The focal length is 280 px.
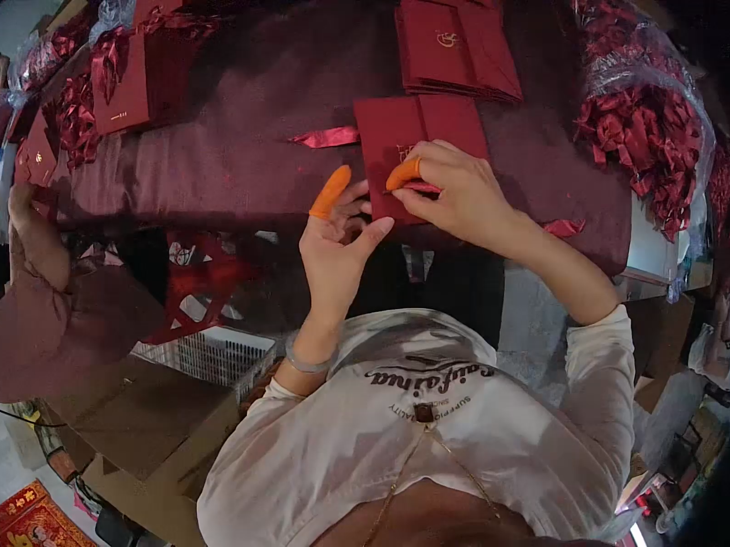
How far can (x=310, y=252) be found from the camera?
0.261 m

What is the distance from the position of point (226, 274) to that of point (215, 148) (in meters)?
0.921

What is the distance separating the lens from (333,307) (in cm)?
27.6

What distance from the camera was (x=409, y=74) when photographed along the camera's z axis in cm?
24.6

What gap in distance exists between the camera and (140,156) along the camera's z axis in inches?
11.75

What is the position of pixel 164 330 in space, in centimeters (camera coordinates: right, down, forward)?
(-60.9, 17.5, 68.5)

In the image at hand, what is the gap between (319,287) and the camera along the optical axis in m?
0.271

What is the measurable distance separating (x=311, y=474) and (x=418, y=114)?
0.354m

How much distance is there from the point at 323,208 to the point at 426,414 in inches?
8.77

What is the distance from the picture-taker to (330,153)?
28.9 centimetres

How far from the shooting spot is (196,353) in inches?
45.74

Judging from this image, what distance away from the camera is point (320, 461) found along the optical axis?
18.8cm

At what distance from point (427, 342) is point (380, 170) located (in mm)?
257

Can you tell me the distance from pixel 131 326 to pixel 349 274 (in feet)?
2.339

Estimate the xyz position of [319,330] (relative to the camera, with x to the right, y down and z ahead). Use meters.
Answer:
(-0.048, 0.060, 0.290)

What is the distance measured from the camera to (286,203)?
301 millimetres

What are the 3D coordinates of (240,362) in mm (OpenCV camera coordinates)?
(-563, 410, 1143)

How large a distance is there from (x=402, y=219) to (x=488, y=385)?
0.627 ft
